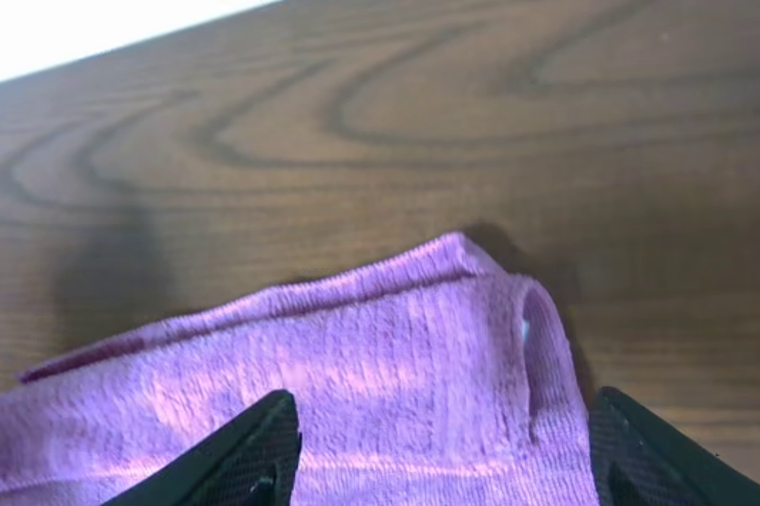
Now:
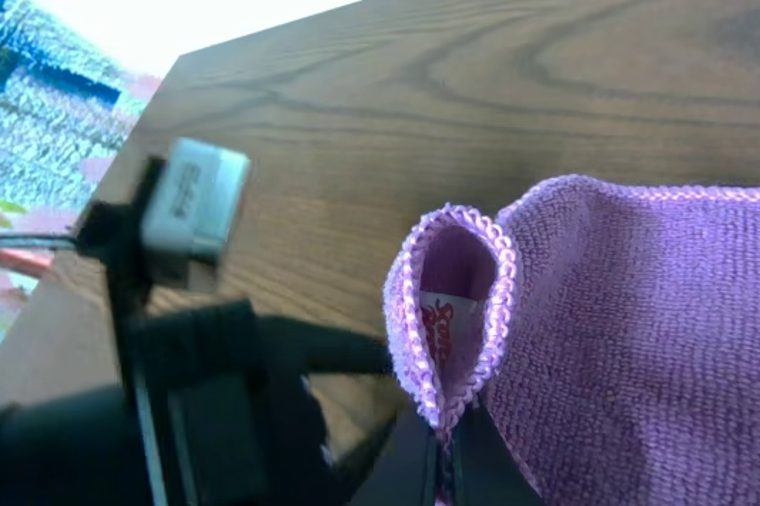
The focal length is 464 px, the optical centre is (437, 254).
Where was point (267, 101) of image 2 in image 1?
out of view
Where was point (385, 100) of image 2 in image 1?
out of view
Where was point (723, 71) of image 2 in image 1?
[195, 169]
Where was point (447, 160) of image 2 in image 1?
[24, 260]
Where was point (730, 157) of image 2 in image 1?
[194, 235]
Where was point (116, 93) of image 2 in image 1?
out of view
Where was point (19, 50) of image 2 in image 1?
out of view
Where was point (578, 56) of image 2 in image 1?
[116, 157]
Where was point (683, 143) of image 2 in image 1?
[171, 227]
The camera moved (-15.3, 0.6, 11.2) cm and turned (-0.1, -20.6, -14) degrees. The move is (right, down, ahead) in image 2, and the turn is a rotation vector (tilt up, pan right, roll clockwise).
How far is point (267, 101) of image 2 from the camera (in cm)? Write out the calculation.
In image 1: out of view, so can't triangulate
Estimated depth ≈ 44.5 cm
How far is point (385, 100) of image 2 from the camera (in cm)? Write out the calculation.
In image 1: out of view, so can't triangulate
Estimated depth ≈ 33.9 cm
